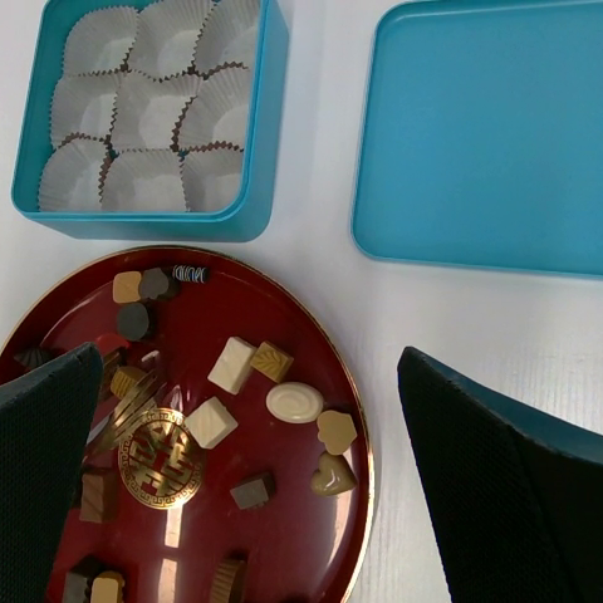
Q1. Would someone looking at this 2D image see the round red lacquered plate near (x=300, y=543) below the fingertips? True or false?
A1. true

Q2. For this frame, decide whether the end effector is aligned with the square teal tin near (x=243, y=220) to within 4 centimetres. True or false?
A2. false

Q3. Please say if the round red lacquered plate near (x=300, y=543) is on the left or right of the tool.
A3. right

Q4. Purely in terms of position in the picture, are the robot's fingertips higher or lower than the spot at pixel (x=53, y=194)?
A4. lower

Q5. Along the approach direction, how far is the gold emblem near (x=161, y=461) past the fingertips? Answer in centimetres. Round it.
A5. 5

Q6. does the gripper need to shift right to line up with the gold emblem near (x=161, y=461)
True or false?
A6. false

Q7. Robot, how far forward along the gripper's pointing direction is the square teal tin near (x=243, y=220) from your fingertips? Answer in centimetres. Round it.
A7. 17

